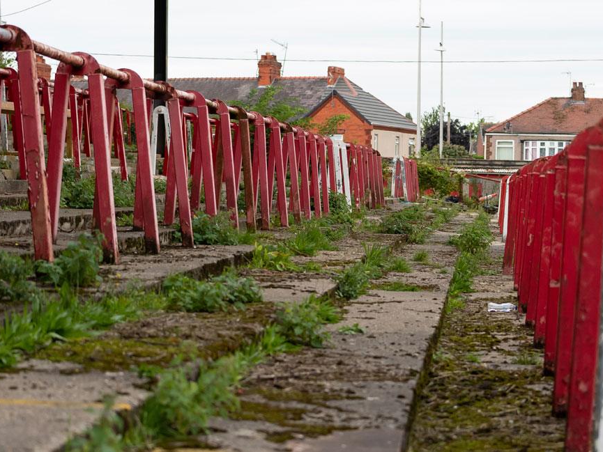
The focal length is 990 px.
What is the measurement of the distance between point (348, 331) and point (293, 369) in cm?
97

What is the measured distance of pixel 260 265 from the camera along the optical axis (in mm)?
6753

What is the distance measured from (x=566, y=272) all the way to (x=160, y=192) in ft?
27.6

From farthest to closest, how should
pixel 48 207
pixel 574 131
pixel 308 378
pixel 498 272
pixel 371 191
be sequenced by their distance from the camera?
pixel 574 131
pixel 371 191
pixel 498 272
pixel 48 207
pixel 308 378

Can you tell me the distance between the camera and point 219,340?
12.0 feet

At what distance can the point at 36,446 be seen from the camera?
87.1 inches

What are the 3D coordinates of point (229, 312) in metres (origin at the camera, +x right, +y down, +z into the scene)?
(-0.32, 0.39, 4.43)

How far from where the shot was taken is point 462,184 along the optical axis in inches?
1543

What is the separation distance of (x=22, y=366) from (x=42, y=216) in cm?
163

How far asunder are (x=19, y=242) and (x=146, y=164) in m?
1.17

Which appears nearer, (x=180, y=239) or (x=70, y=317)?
(x=70, y=317)

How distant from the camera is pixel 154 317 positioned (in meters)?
4.15

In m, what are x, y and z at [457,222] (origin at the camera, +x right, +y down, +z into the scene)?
(3.04, -0.07, 19.19)

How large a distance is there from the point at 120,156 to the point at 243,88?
51.3m

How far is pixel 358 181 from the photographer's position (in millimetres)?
18596

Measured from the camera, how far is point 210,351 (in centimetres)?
343

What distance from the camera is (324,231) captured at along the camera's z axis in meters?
10.2

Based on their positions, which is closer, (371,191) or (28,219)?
(28,219)

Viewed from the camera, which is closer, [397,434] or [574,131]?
[397,434]

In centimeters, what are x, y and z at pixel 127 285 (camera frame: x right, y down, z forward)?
(-81, 28, 460)

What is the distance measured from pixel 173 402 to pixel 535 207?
11.3 ft

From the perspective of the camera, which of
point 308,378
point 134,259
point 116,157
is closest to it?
point 308,378

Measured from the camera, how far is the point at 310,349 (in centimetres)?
409
